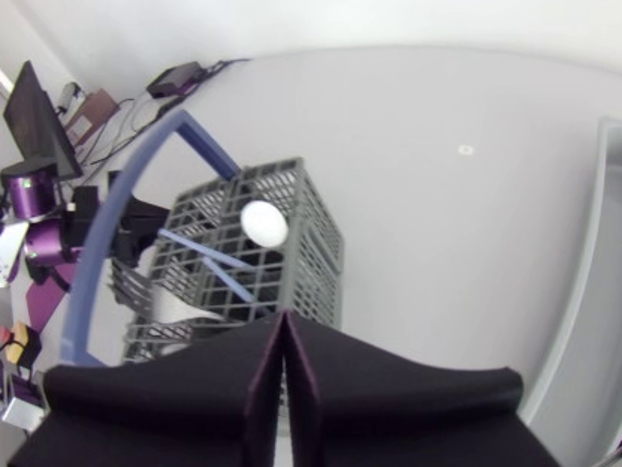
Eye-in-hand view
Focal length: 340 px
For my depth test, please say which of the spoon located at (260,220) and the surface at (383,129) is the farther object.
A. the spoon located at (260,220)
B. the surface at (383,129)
B.

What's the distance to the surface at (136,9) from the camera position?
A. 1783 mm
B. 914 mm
B.

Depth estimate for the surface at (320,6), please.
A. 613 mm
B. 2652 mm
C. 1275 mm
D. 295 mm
A.

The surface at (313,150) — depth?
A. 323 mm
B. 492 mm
B.

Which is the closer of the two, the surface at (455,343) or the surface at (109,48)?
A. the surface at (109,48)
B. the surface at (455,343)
B.

